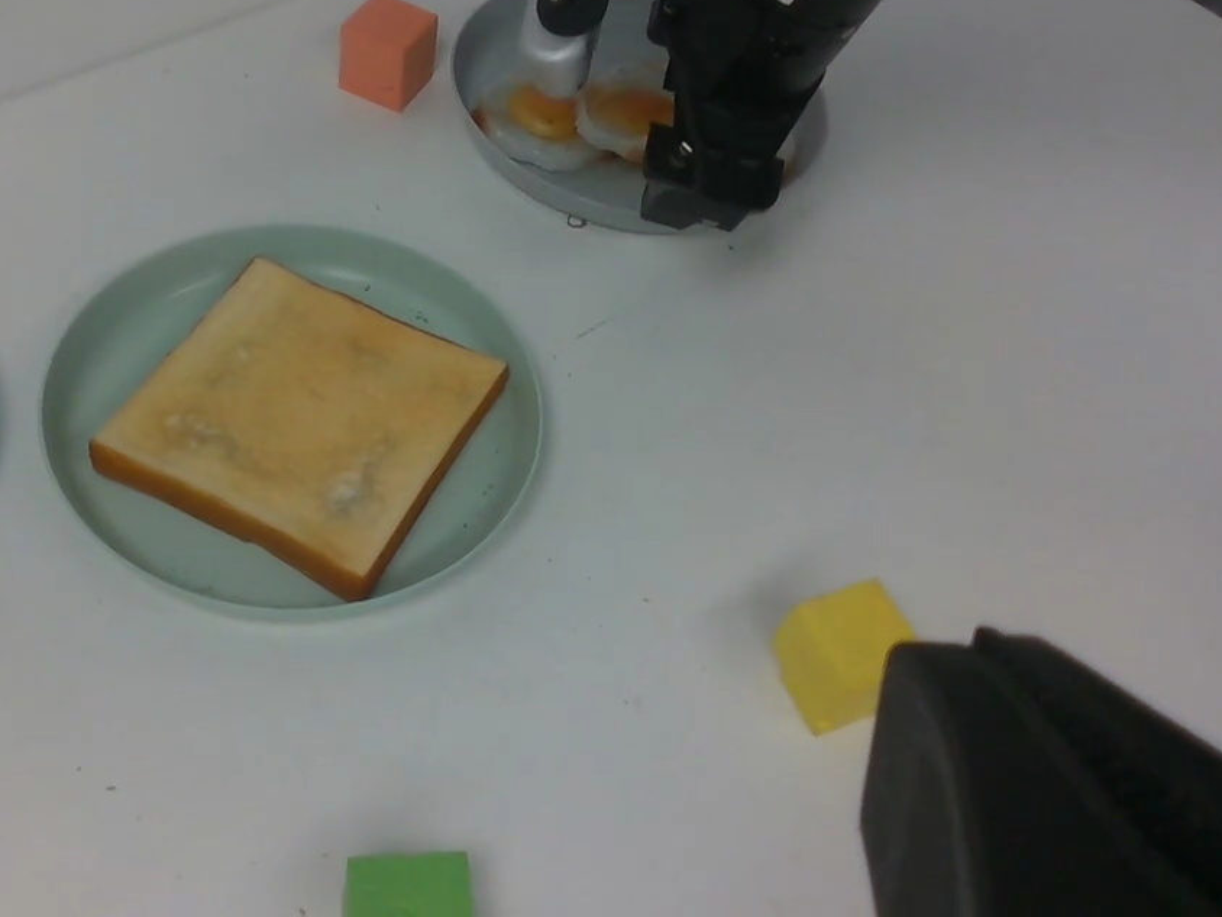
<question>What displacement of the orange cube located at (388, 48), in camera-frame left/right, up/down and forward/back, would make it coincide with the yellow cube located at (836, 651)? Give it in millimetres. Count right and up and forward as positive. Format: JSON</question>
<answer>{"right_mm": 157, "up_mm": -248, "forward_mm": -176}</answer>
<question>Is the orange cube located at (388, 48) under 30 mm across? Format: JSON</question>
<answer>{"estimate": false}</answer>
